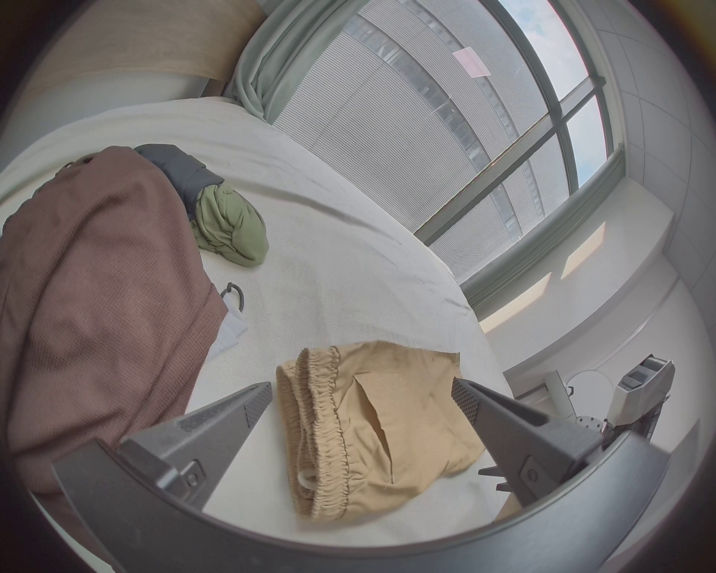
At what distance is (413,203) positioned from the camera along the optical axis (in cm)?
131.0

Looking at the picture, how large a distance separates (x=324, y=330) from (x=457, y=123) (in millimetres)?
1426

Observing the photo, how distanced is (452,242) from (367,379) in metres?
1.54

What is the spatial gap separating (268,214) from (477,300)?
6.798 feet

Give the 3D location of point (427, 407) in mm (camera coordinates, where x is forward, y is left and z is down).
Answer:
(304, -127, 221)

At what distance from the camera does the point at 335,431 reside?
134 mm

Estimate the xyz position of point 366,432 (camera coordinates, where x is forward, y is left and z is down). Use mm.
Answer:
(156, -8, 138)

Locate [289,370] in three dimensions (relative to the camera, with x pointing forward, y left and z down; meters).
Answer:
(0.155, 0.060, 0.073)

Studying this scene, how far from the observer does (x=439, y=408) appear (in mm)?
326

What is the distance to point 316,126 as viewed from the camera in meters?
0.87

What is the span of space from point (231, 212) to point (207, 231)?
0.04m

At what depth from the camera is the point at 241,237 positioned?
0.22 meters

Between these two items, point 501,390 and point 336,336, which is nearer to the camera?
point 336,336

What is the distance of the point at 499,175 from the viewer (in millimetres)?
1055

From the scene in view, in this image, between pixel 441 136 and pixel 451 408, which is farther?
pixel 441 136

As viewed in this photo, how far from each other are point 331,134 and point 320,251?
96.5 centimetres

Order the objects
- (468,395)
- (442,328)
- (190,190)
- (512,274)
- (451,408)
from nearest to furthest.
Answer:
1. (468,395)
2. (190,190)
3. (451,408)
4. (442,328)
5. (512,274)

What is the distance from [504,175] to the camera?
41.57 inches

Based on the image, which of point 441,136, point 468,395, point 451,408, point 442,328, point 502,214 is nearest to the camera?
point 468,395

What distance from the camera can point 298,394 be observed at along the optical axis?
140 millimetres

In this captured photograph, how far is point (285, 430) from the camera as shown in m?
0.14

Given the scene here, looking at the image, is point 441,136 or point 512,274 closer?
point 441,136

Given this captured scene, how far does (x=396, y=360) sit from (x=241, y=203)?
33.2 cm
